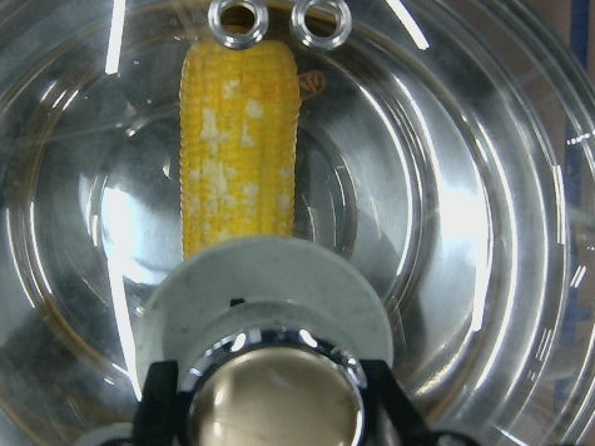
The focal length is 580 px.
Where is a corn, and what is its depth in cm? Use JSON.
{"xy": [239, 94], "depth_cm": 22.4}
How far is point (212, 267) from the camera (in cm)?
15.4
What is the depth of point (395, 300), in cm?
28.0
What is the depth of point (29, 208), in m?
0.27
